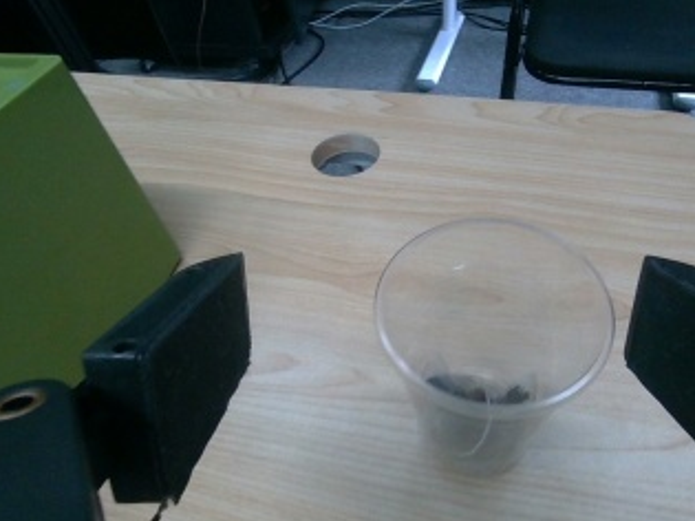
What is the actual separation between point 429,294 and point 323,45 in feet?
5.898

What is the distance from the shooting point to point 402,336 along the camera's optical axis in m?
0.159

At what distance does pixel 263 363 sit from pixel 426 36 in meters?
1.735

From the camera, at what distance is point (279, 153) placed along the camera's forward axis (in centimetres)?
36.2

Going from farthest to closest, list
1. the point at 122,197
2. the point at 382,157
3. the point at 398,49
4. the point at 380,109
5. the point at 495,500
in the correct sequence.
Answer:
1. the point at 398,49
2. the point at 380,109
3. the point at 382,157
4. the point at 122,197
5. the point at 495,500

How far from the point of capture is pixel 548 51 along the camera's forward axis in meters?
0.736

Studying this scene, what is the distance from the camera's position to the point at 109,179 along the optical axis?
0.782 ft

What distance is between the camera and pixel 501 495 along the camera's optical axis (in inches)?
7.46

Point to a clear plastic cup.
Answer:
[495, 336]

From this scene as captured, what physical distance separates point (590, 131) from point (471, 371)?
21.7 cm

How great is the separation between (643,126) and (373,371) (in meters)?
0.264

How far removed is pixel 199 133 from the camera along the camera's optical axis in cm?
39.4

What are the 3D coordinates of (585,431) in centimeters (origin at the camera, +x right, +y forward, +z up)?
(10.4, 20.0, -7.5)

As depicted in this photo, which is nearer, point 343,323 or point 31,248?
point 31,248

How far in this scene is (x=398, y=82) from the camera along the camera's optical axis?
1537 millimetres

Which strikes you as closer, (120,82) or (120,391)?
(120,391)

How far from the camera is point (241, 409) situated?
233 millimetres

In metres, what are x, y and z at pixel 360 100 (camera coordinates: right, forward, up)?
(0.012, 0.394, 0.131)
